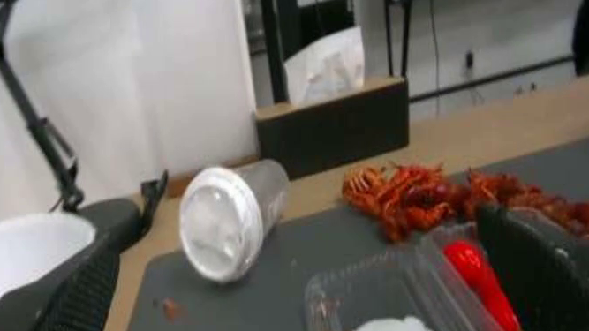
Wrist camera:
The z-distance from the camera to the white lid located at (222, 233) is 16.1in.
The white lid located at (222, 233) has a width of 3.2in.
